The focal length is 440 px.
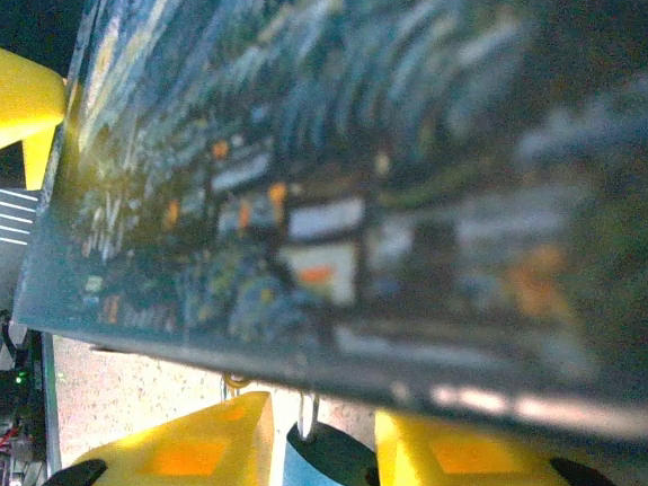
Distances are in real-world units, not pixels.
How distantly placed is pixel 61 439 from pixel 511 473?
373mm

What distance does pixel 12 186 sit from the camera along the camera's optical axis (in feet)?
0.652

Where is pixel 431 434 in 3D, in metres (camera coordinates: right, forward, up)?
(0.018, 0.072, -0.031)

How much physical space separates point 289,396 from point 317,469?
0.135 ft

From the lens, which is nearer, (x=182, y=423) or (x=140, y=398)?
(x=182, y=423)

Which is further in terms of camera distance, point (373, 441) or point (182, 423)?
point (373, 441)

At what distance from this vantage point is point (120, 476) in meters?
0.060

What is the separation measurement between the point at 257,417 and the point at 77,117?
0.312 ft

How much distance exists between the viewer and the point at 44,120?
12.8 cm

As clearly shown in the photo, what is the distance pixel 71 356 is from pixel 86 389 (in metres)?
0.066

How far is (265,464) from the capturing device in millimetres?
84

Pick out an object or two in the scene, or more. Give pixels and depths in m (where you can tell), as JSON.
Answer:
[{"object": "small gold ring", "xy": [231, 381]}, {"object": "tiny bluish-grey padlock", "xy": [333, 479], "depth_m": 0.099}]

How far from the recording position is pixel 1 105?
0.119m

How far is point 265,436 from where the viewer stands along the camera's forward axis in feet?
0.273

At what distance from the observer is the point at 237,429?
7.3 cm

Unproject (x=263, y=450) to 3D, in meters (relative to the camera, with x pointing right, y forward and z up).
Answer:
(-0.011, 0.080, -0.038)

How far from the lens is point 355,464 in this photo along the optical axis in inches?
4.08

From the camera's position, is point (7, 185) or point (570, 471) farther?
point (7, 185)
